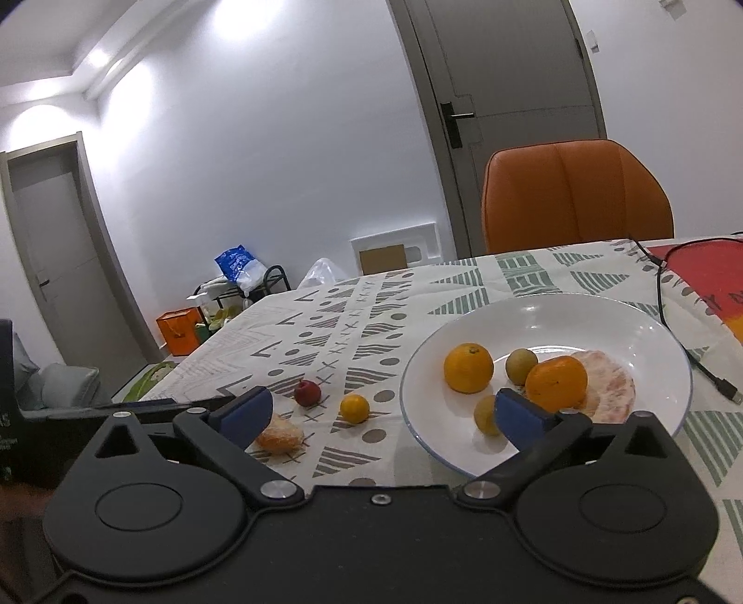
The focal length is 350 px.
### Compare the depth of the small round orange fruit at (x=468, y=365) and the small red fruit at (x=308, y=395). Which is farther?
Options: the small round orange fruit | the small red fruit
the small red fruit

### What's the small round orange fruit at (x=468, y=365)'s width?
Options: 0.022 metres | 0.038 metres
0.038 metres

